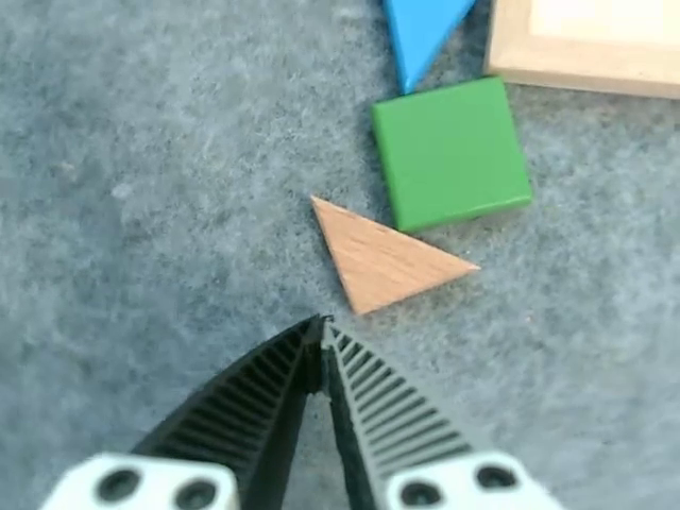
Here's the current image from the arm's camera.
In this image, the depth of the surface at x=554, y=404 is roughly 12.9 cm.
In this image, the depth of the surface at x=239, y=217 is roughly 13.8 cm.
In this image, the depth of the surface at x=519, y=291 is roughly 13.2 cm.
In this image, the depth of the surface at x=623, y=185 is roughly 13.2 cm.
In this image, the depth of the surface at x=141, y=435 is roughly 13.7 cm.
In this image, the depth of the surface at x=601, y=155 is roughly 13.3 cm.
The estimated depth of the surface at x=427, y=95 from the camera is 12.9 cm.
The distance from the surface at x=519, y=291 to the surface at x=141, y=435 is 11.3 cm.
